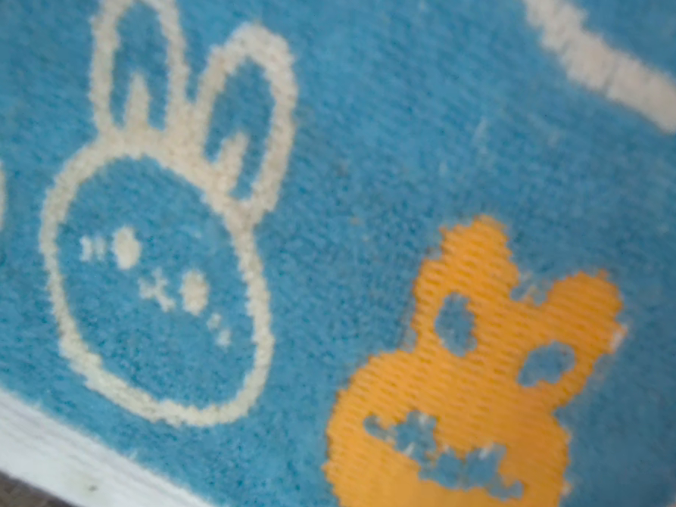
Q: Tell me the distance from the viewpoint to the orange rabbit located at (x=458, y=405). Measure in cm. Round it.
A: 8
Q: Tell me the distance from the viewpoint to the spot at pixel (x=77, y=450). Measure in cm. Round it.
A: 13
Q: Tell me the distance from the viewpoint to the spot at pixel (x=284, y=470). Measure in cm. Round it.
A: 10
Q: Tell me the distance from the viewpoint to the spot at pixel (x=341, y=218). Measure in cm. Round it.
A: 8
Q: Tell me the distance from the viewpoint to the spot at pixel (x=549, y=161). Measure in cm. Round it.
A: 7
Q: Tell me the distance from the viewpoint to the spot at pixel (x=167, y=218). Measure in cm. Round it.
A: 10
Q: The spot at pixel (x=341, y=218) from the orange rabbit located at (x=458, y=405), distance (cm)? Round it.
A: 3
